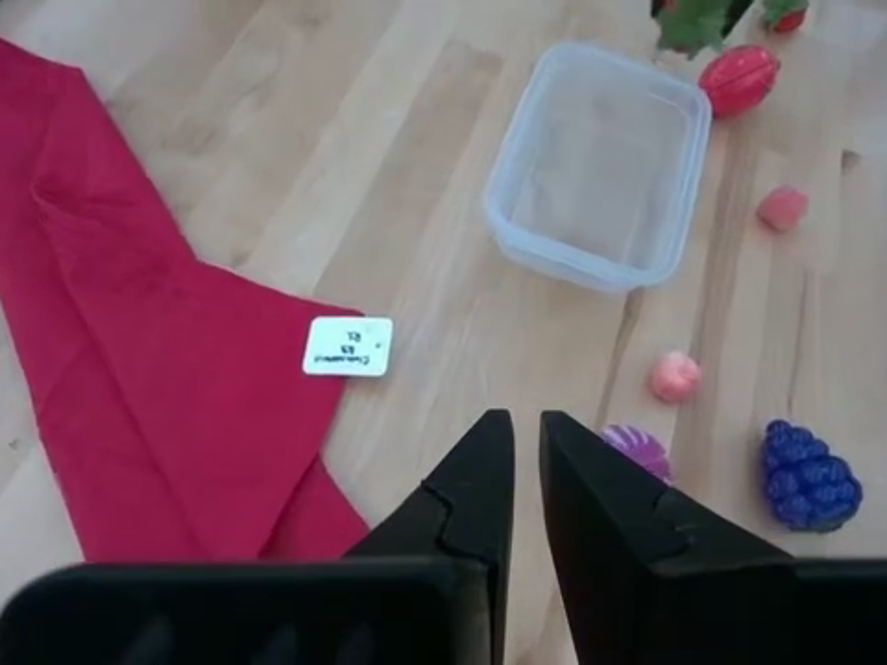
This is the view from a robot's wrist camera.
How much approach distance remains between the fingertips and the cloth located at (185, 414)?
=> 0.185 meters.
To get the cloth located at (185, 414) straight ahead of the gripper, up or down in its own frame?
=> Down.
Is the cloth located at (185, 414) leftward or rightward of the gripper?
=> Left.
